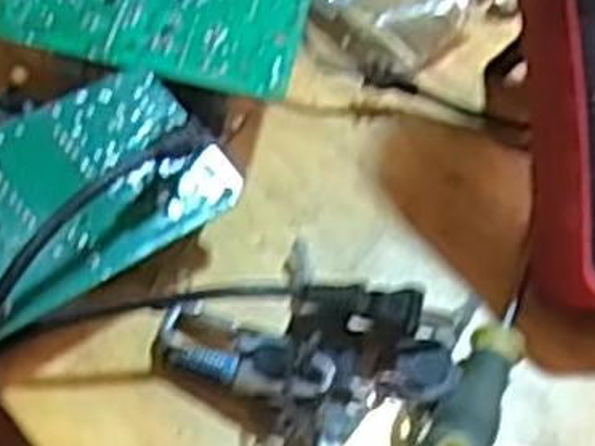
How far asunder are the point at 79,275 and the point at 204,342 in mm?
52

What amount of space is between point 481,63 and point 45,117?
0.208m

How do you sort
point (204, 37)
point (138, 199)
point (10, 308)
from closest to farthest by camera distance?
point (10, 308) < point (138, 199) < point (204, 37)

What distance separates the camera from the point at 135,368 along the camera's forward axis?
38.9 centimetres

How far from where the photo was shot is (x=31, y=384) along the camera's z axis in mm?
378

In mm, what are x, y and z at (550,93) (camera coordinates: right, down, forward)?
(91, -47, 417)

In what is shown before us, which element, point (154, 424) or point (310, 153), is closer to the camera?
point (154, 424)

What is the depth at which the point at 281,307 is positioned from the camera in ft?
1.346

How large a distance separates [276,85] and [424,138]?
74 millimetres

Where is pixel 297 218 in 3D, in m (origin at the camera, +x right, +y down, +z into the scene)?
(0.000, -0.002, 0.440)

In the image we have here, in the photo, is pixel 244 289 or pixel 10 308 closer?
pixel 10 308

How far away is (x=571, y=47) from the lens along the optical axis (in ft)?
1.329

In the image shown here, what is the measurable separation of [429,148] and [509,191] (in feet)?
0.125

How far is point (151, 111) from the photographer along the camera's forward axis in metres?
0.416

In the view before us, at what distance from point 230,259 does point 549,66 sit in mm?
136

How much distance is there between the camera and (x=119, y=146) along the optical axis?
1.331 ft

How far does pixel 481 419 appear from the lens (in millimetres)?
374

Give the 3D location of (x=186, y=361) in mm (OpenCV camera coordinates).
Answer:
(-38, 48, 385)

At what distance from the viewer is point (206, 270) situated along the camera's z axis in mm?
418

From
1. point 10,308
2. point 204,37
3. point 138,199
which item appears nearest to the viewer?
point 10,308

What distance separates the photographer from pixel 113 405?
378 millimetres

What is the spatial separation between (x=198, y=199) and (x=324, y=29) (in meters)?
0.133

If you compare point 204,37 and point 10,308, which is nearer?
point 10,308
